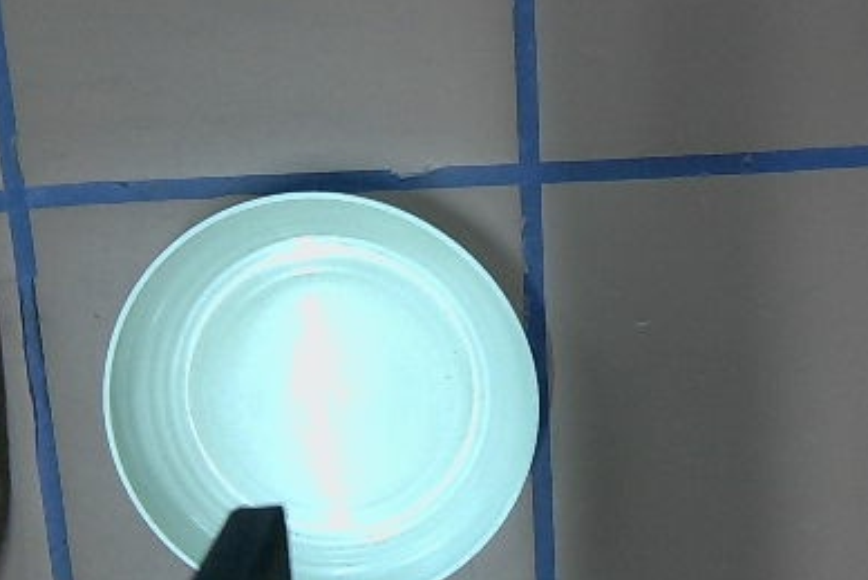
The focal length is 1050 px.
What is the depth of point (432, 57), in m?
0.474
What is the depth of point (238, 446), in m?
0.497
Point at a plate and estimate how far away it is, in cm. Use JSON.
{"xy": [321, 361], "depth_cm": 49.1}
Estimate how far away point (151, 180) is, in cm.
48.3
